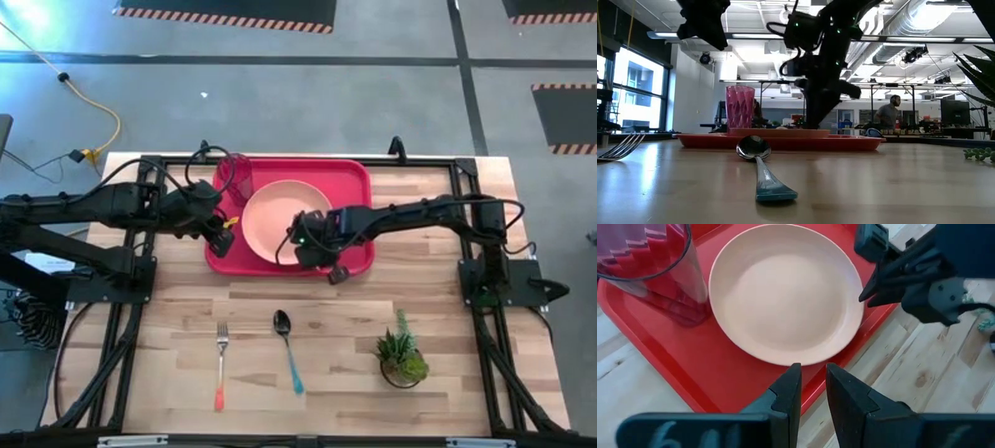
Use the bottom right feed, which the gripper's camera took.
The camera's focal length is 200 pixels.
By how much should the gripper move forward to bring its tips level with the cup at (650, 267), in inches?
5.4 inches forward.
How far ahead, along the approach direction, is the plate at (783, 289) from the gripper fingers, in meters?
Still 0.264 meters.
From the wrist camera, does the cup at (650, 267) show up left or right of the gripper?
The cup at (650, 267)? left.
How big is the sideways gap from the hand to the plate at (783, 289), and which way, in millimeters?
My estimate is 36 millimeters left.
